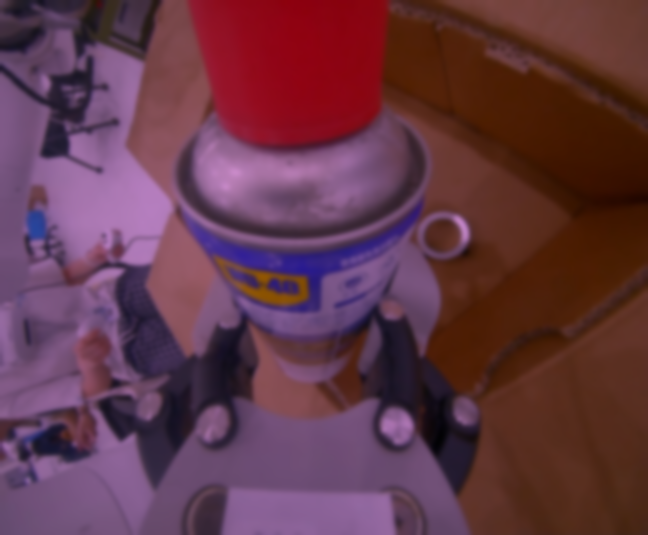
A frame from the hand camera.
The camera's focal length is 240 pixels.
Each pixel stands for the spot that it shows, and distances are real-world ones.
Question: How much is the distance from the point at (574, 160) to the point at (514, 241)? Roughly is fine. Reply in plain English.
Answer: Roughly 4in in a straight line.

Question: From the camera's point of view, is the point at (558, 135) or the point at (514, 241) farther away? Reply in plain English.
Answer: The point at (514, 241), I'd say.

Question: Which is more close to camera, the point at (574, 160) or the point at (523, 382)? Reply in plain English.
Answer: The point at (523, 382) is the nearer one.

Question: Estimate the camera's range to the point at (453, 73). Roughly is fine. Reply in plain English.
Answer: That's 6in.

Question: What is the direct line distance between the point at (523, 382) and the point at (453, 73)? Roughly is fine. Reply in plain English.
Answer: About 8in, straight-line.

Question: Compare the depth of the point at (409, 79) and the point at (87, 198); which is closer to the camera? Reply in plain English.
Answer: The nearer one is the point at (409, 79).

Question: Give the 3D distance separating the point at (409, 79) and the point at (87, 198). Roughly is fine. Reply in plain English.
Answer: Best guess: 122in.

